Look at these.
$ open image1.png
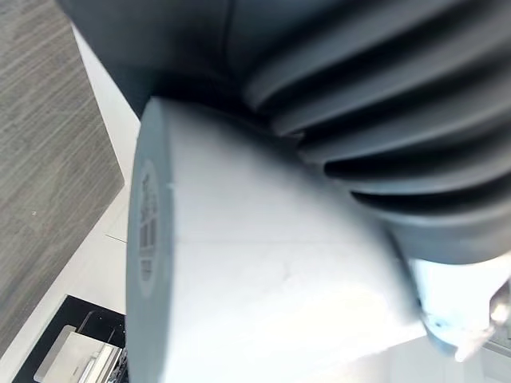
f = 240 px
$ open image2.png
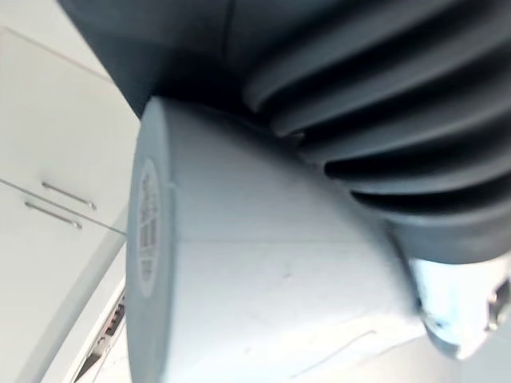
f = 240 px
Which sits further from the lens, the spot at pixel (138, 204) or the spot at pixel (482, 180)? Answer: the spot at pixel (138, 204)
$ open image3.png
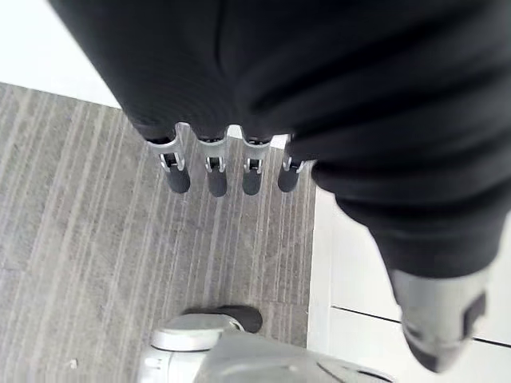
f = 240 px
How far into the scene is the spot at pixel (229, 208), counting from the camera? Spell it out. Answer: six hundred forty-three millimetres
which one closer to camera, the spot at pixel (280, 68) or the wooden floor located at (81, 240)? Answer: the spot at pixel (280, 68)
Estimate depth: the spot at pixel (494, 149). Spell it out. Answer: fifty-six millimetres
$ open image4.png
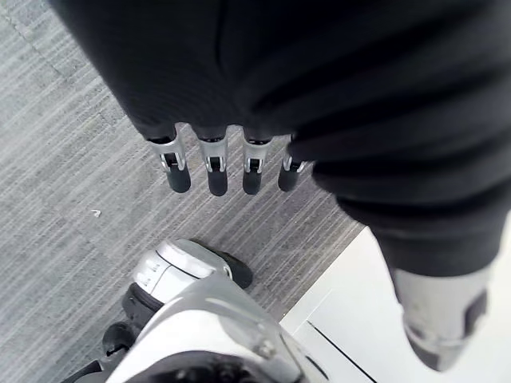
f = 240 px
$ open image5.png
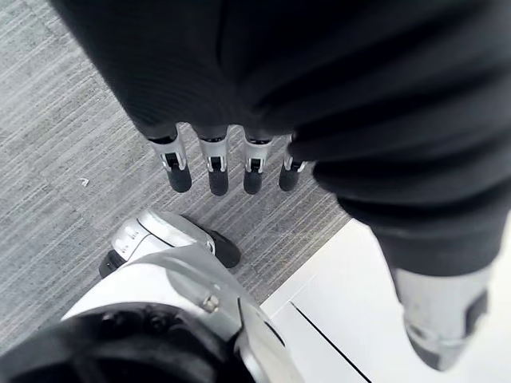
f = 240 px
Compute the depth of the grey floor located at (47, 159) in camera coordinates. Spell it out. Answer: five hundred thirty-two millimetres
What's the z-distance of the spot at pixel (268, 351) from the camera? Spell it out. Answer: one hundred thirty-eight millimetres
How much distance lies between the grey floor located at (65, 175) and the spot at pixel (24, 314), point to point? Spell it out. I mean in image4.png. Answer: three hundred twenty-four millimetres
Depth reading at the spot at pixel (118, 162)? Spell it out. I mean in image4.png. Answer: five hundred seventy-six millimetres
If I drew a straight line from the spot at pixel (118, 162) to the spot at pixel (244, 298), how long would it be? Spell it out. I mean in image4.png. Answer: five hundred twenty-six millimetres
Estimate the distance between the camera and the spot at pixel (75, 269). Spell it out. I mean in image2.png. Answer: five hundred sixty-four millimetres
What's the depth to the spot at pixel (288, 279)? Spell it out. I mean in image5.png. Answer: six hundred thirty-eight millimetres
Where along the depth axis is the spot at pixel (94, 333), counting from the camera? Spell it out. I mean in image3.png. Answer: four hundred ninety-nine millimetres
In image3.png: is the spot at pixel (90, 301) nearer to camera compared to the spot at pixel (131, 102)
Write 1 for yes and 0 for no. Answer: 0
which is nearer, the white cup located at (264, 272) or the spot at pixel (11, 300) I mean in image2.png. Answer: the white cup located at (264, 272)
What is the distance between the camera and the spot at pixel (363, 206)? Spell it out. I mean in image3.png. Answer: seventy-eight millimetres
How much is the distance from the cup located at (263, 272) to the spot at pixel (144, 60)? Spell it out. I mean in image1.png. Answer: sixty-two millimetres
